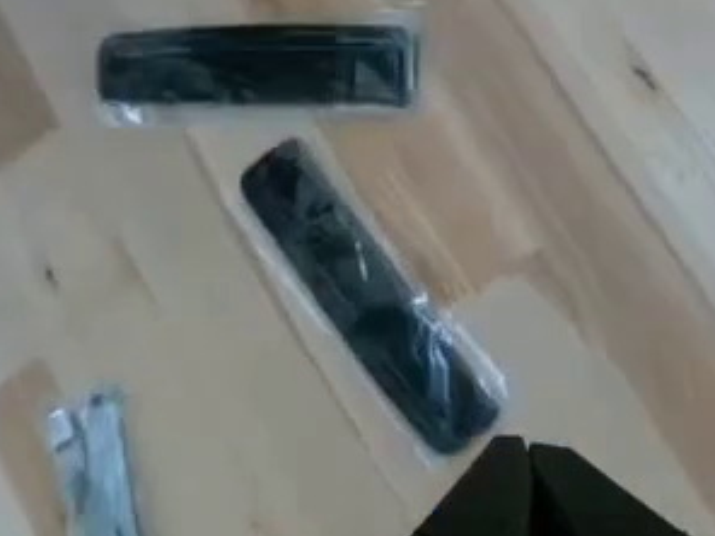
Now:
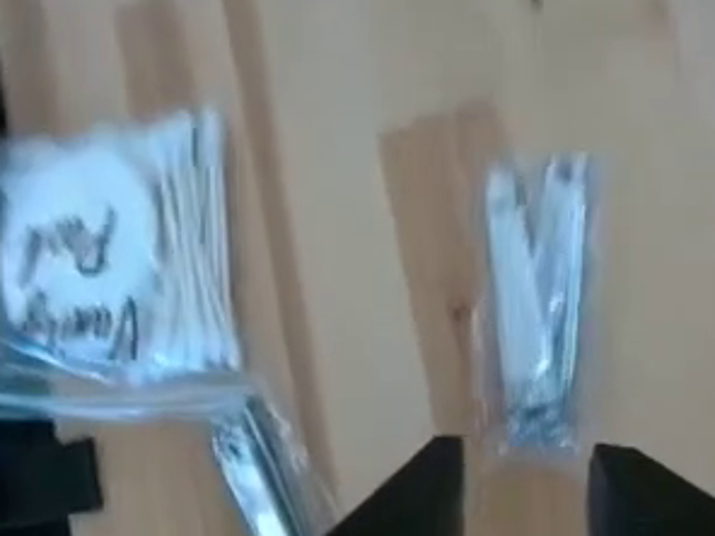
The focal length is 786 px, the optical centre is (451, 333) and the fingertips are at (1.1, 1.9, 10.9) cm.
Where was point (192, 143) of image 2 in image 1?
out of view
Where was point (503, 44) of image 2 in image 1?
[37, 315]
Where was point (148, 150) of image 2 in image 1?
out of view
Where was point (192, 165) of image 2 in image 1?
out of view
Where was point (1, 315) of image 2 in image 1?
out of view
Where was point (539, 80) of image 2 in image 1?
[68, 334]
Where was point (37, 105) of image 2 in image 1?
out of view
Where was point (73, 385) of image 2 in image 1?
out of view
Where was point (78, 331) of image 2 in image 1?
out of view
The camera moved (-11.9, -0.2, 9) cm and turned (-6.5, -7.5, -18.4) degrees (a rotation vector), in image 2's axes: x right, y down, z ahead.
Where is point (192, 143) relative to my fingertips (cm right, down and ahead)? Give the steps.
Same point in image 1: out of view, so can't triangulate
Depth ≈ 24.0 cm
Right of the camera = (x - centre x) * depth / focal length = (192 - 451) * 24.0 / 786 = -7.9 cm
Down from the camera = (y - centre y) * depth / focal length = (143 - 333) * 24.0 / 786 = -5.8 cm
Offset = (right, down, depth) - fingertips = (-7.9, -5.8, 24.0) - (1.1, 1.9, 10.9) = (-9.0, -7.7, 13.1) cm
Between the fingers? no
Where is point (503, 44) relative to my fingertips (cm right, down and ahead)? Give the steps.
Same point in image 1: (37, 315)
Lens distortion: small
With the camera's turn undone = (37, 315) rotated by (6.5, 7.5, 18.4) degrees = (192, 121)
Disparity in x = 192 - 503 = -311 px
Pixels from centre = 192 - 451 = -259 px
Depth = (focal length * move right - pixels from centre * move ahead) / disparity = (786 * (-11.9) - (-259) * 9) / (-311) = (-9353.4 - (-2331)) / (-311) = -7022.4 / (-311) = 22.6 cm
Right of the camera = (x - centre x) * depth / focal length = (503 - 451) * 22.6 / 786 = 1.5 cm
Down from the camera = (y - centre y) * depth / focal length = (44 - 333) * 22.6 / 786 = -8.3 cm
Offset = (right, down, depth) - fingertips = (1.5, -8.3, 22.6) - (1.1, 1.9, 10.9) = (0.4, -10.2, 11.7) cm
Between the fingers? no
